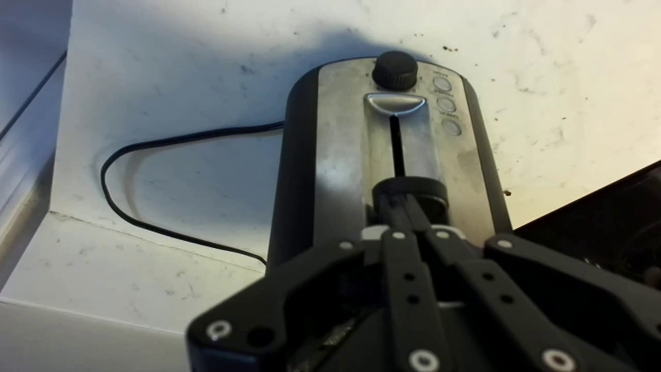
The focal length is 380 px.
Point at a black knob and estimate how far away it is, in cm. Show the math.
Position in the image: (395, 66)
Edges: (373, 70), (416, 70)
Size in pixels = 416 - 373 = 43 px
Physical size: about 2.7 cm
Distance from the camera = focal length * physical size / size in pixels = 380 * 2.7 / 43 = 23.9 cm
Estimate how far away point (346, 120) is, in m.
0.228
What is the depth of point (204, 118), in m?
0.336
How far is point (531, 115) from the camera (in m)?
0.321
